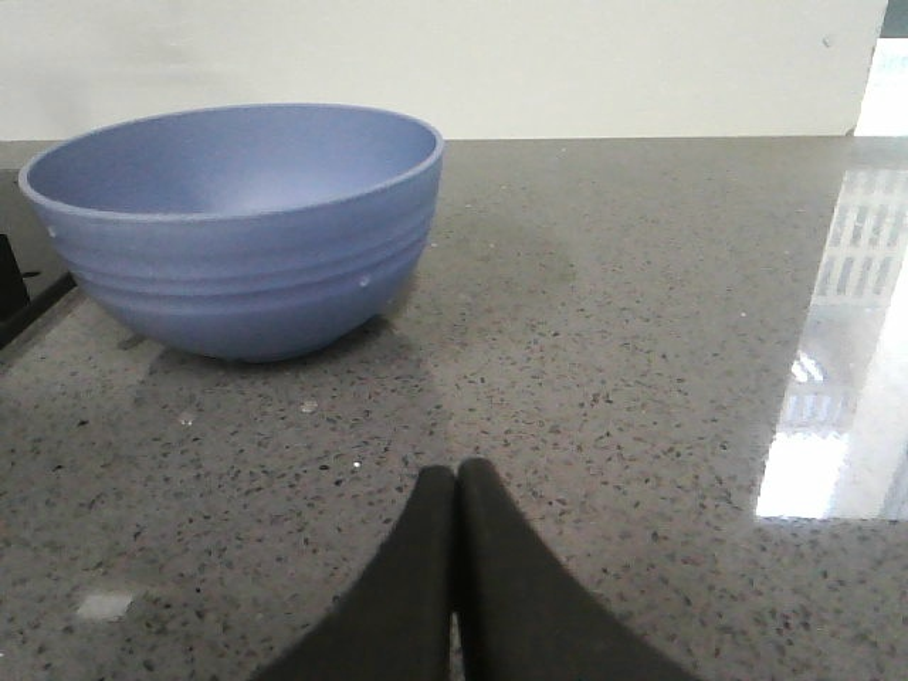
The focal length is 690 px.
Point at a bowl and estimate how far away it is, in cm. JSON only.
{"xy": [234, 229], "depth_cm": 19.9}
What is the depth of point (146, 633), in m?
0.166
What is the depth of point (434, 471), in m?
0.110
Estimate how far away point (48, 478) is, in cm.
21.3
